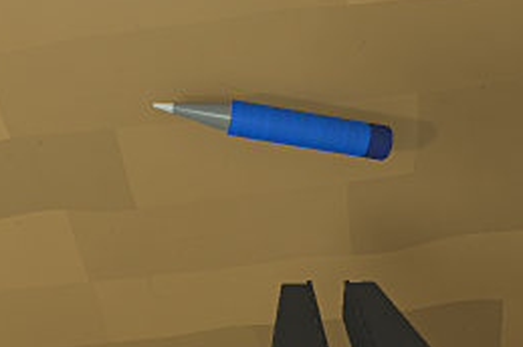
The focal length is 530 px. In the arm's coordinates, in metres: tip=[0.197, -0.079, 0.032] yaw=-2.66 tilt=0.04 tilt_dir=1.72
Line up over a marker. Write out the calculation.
Marker: at (289, 128)
Going straight down, the gripper lands at: (285, 133)
Error right in the picture ≈ 0.002 m
Error up in the picture ≈ 0.002 m
Picture right, in the arm's axes = (cos(yaw), sin(yaw)) = (cos(-2.66), sin(-2.66)) = (-0.886, -0.463)
Picture up, in the arm's axes = (-sin(yaw), cos(yaw)) = (0.463, -0.886)
Move = error right * picture right + error up * picture up = 0.002 * (-0.886, -0.463) + 0.002 * (0.463, -0.886) = (-0.001, -0.003) m
Goal = tip + move = (0.197, -0.079) + (-0.001, -0.003) = (0.196, -0.082) m
Length of the move = sqrt((-0.001)^2 + (-0.003)^2) = 0.003 m
Already lined up (within 0.02 m)? 0.003 < 0.02, so yes
